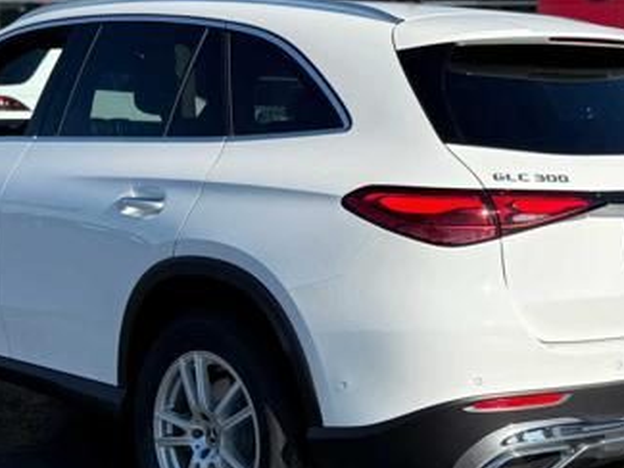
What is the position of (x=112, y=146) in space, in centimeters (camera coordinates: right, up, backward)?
(-70, 31, -494)

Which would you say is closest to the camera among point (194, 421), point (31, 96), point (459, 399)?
point (459, 399)

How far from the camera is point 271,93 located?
454 cm

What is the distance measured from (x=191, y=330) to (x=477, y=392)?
3.44 feet

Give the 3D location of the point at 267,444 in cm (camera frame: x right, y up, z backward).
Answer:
(-13, -64, -429)

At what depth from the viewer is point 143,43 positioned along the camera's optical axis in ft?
16.7

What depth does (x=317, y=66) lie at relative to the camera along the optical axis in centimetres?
440

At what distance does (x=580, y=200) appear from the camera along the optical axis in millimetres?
4068

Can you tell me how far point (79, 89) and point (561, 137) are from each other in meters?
1.91

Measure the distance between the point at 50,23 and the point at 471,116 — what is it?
80.7 inches

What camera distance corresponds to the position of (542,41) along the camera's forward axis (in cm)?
443

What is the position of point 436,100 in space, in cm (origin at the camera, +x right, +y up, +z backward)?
(37, 39, -417)

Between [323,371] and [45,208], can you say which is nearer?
[323,371]

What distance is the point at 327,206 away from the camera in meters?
4.12

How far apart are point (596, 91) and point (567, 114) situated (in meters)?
0.24

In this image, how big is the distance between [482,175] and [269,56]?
0.97 metres

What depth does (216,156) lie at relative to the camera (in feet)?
14.9

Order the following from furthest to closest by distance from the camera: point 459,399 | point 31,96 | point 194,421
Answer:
point 31,96, point 194,421, point 459,399

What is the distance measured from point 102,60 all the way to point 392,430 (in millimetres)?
1979

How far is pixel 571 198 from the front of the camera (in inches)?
160

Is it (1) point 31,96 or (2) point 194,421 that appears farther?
(1) point 31,96

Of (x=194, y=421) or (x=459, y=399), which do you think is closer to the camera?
(x=459, y=399)

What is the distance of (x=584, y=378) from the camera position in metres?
4.09
